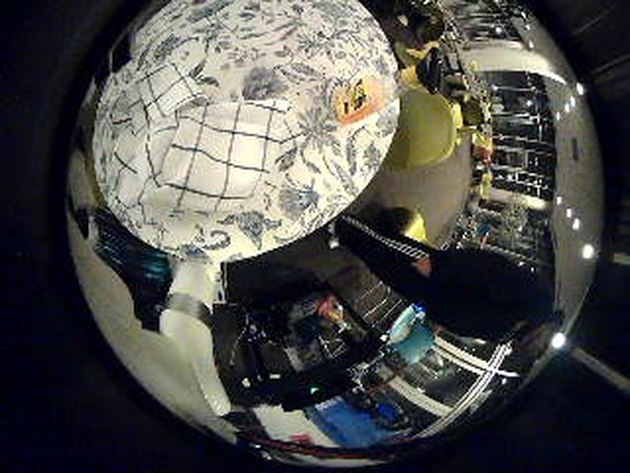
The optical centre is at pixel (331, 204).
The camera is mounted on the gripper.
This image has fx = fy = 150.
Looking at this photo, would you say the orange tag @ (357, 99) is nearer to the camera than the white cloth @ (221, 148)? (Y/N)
N.
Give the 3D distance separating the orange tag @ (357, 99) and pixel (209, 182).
28.3 centimeters.
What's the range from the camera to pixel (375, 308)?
205.7 centimeters.
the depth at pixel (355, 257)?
159.7 centimeters.
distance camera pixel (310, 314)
101.4 centimeters.
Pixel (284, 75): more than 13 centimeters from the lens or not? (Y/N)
Y.
